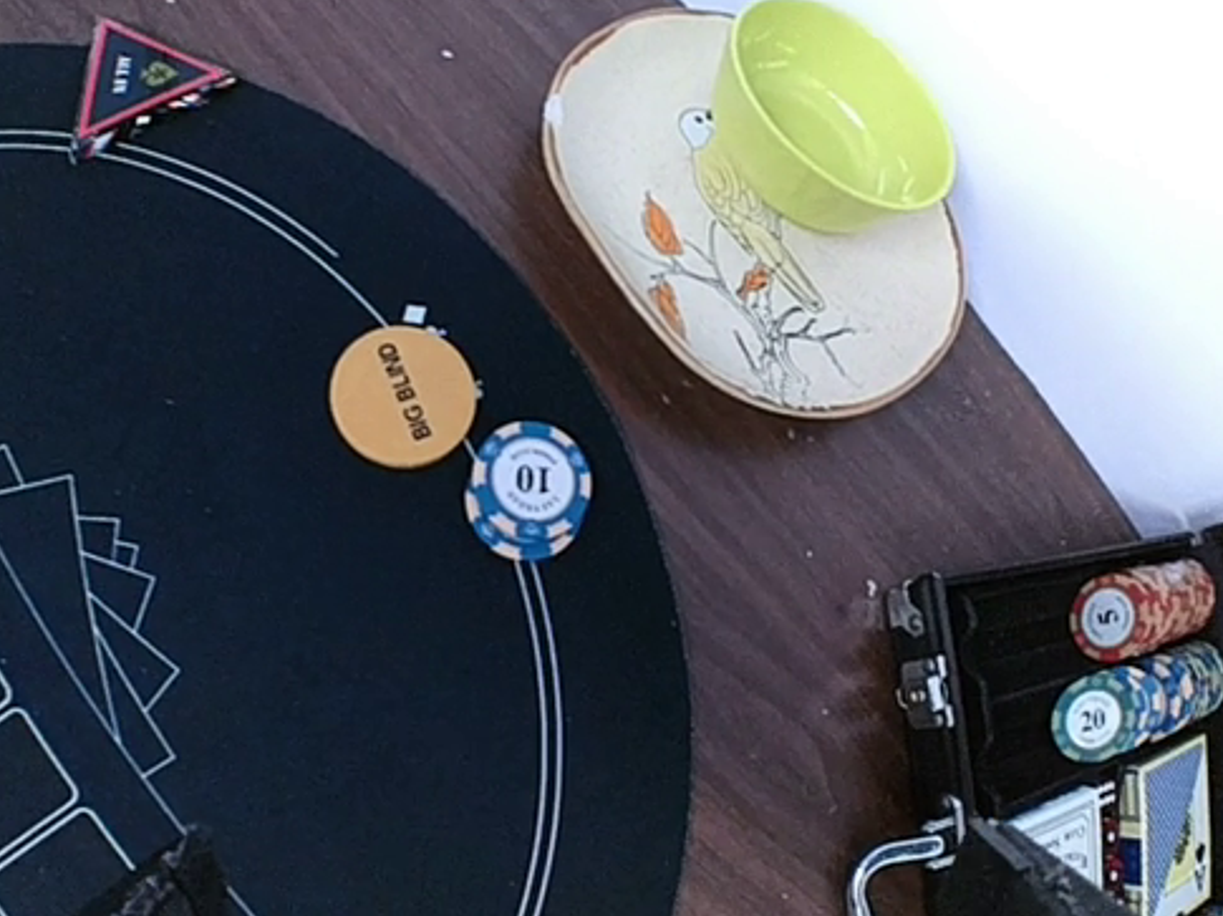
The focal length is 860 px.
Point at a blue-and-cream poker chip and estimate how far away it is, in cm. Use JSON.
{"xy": [528, 493], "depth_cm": 27.9}
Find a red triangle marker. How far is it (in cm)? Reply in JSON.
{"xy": [134, 76], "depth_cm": 26.9}
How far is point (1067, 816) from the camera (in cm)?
28.9
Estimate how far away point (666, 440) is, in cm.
31.3
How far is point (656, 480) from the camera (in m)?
0.306
